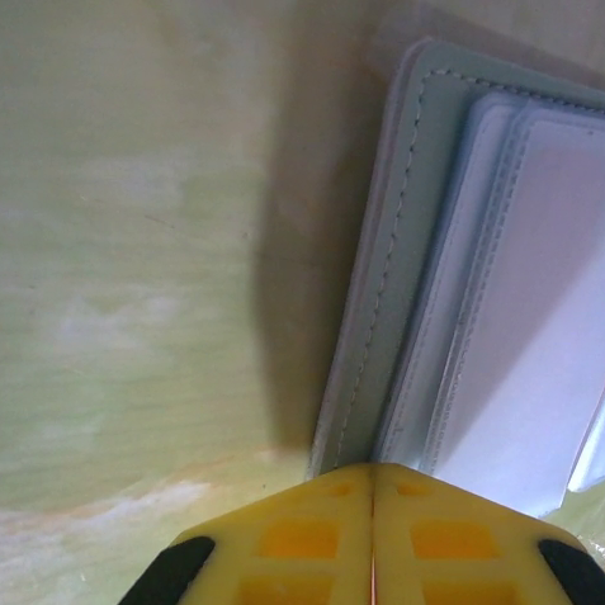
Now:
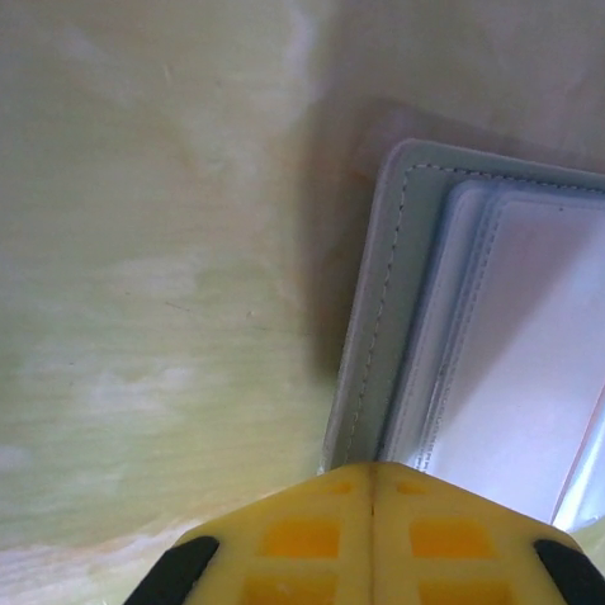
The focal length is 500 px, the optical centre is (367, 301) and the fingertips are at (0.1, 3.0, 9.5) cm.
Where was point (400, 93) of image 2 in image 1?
out of view
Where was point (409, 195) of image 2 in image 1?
[425, 108]
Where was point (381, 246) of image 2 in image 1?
[392, 169]
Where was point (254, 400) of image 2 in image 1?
[250, 340]
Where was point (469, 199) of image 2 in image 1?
[495, 117]
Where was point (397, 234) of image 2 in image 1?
[412, 155]
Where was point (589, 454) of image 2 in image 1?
[604, 408]
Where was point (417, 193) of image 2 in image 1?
[435, 106]
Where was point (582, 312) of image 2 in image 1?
out of view
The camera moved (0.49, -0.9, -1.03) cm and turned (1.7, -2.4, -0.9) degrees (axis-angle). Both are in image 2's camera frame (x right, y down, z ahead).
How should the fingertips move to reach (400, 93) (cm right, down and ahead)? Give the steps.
In image 1: out of view, so can't triangulate
Estimated depth ≈ 7.5 cm
Right of the camera = (x - centre x) × depth / focal length = (400 - 367) × 7.5 / 500 = 0.5 cm
Down from the camera = (y - centre y) × depth / focal length = (93 - 301) × 7.5 / 500 = -3.1 cm
From the fingertips = (right, down, depth) - fingertips = (0.5, -3.1, 7.5) - (0.1, 3.0, 9.5) = (0.4, -6.1, -2.0) cm
Would the fingertips close on that exact spot? no
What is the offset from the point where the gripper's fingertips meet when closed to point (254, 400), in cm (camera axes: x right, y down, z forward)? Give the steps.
In image 1: (250, 340)
Lens distortion: small
With the camera's turn undone = (250, 340) rotated by (-1.7, 2.4, 0.9) degrees = (271, 353)
Parallax in y = 353 - 400 = -47 px
Pixels from centre = 353 - 301 = 52 px
Depth = (focal length × move down - pixels from centre × move ahead) / parallax = (500 × (-0.9) - 52 × (-1.03)) / (-47) = (-450 - (-53.56)) / (-47) = -396.44 / (-47) = 8.4 cm
Right of the camera = (x - centre x) × depth / focal length = (254 - 367) × 8.4 / 500 = -1.9 cm
Down from the camera = (y - centre y) × depth / focal length = (400 - 301) × 8.4 / 500 = 1.7 cm
From the fingertips = (right, down, depth) - fingertips = (-1.9, 1.7, 8.4) - (0.1, 3.0, 9.5) = (-2.0, -1.3, -1.1) cm
Would the fingertips close on that exact spot? maybe
